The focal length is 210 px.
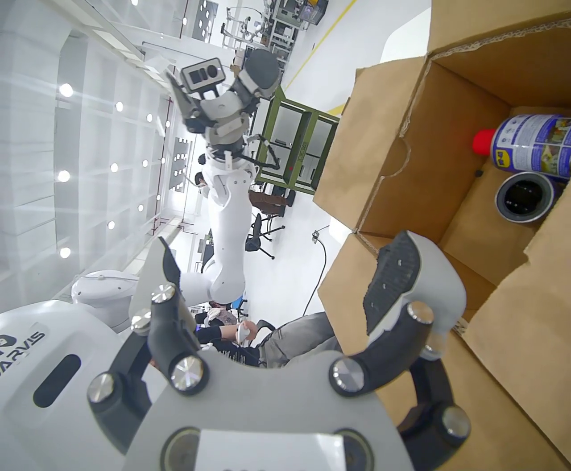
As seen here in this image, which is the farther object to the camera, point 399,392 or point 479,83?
point 479,83

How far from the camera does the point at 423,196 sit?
0.954 feet

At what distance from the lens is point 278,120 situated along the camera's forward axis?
1.802m

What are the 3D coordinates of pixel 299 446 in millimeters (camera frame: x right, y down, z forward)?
(5, 52, 46)

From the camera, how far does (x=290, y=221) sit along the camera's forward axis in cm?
307.9

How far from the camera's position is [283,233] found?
328.4cm

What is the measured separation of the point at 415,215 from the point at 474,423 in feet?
0.788

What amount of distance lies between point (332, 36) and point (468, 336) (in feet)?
12.669

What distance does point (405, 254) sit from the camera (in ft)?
0.272

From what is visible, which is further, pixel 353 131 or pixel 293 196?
pixel 293 196

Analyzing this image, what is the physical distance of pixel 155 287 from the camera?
0.292ft

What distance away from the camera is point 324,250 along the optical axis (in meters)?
1.971

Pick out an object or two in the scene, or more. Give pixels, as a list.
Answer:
- roll (524, 196)
- spray can (531, 141)

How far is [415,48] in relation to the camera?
17.86 inches

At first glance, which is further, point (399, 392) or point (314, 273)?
point (314, 273)

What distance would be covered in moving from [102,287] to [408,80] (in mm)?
632

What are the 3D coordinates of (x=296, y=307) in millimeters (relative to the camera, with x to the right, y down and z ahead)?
(191, 869, 2268)

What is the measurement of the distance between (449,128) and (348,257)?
21.7 cm
